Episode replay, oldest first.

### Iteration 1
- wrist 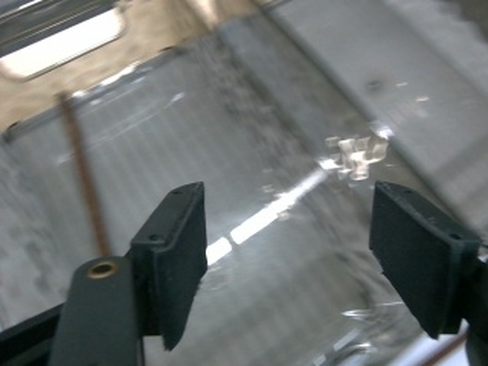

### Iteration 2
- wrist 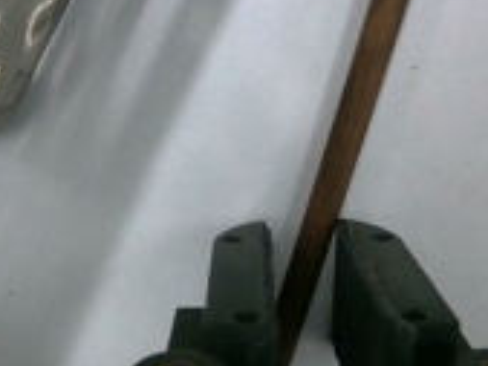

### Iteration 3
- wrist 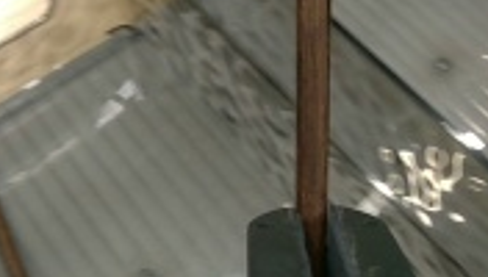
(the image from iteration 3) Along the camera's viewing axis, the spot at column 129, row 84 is 315 mm out.
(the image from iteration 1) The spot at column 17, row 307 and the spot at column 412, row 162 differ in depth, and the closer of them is the spot at column 17, row 307.
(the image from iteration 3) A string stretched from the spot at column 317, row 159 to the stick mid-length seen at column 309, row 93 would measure 10 mm.
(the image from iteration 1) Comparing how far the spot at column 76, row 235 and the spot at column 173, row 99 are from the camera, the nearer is the spot at column 76, row 235.
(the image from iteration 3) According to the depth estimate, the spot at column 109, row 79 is 317 mm from the camera.
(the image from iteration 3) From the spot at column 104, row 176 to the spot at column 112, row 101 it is 43 mm.
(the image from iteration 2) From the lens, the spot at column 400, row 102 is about 108 mm away.
